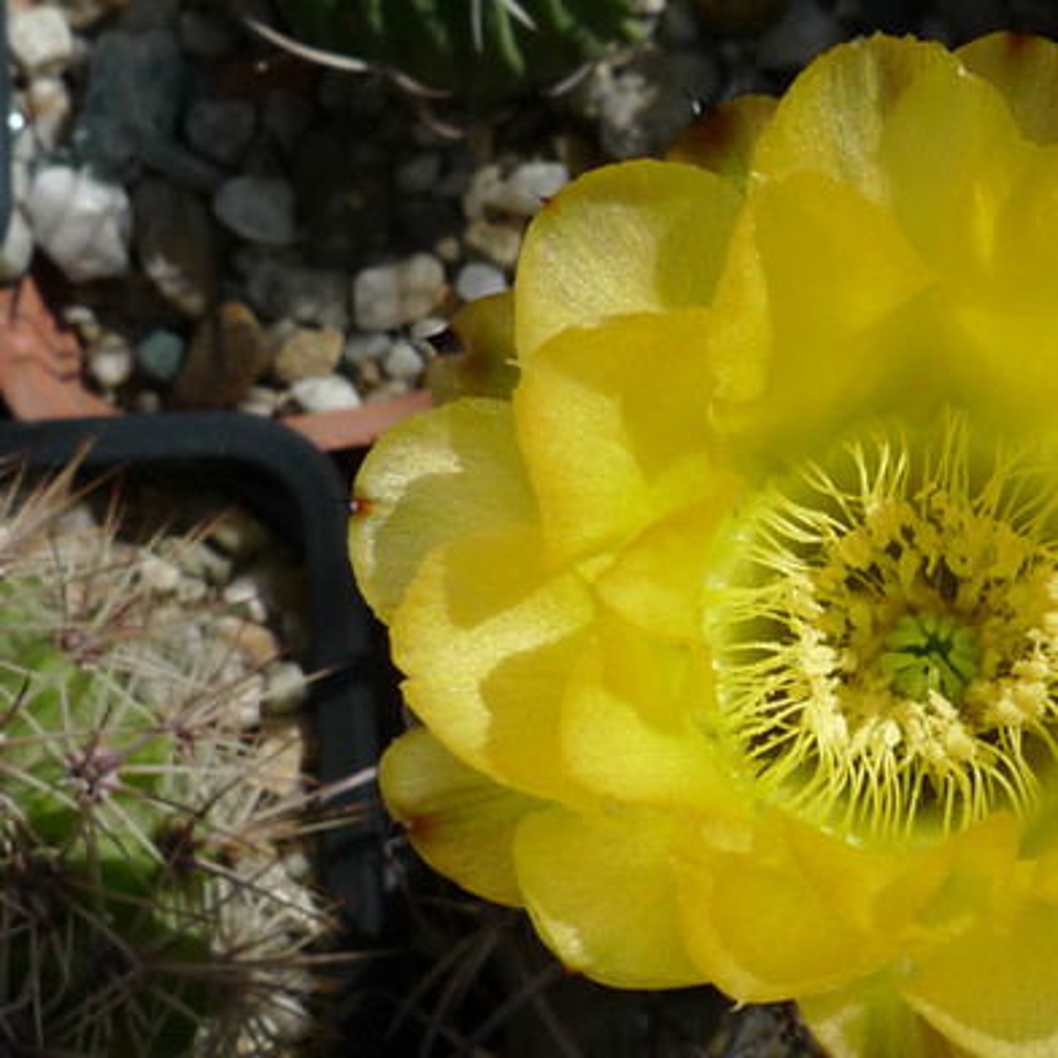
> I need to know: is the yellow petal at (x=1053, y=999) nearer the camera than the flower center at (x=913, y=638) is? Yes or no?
yes
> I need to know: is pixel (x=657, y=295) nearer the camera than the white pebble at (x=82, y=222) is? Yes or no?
yes
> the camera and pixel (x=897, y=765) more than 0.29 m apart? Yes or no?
no
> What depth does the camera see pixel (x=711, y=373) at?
~14.9 cm
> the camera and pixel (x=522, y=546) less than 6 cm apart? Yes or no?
no
